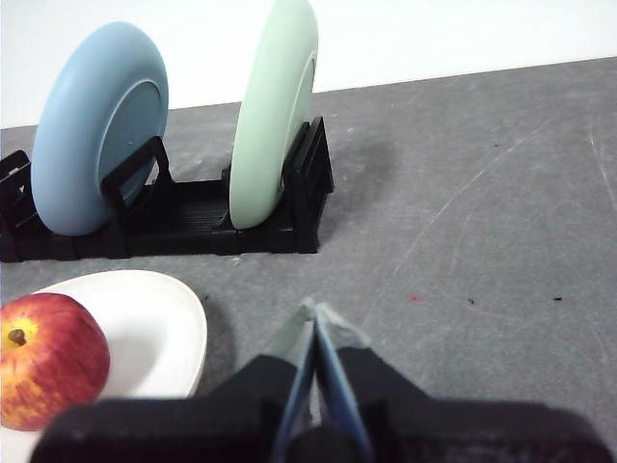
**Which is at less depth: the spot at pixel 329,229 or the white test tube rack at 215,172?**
Not in frame

